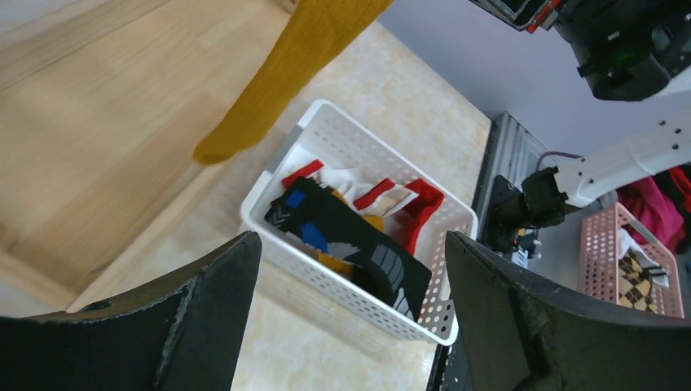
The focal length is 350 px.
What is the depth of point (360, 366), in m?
0.439
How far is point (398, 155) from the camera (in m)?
0.494
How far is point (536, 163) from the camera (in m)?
0.840
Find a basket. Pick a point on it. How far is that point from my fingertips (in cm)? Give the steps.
Where the fingertips would meet: pixel (351, 241), depth: about 14.9 cm
Basket: pixel (329, 138), depth: about 51.3 cm
Ahead = object depth - fingertip depth = 51.3 - 14.9 = 36.4 cm
Right of the fingertips: about -3.2 cm
Down from the fingertips: about -10.2 cm
Distance = sqrt(ahead^2 + right^2 + down^2) = sqrt(36.4^2 + (-3.2)^2 + (-10.2)^2) = 37.9 cm
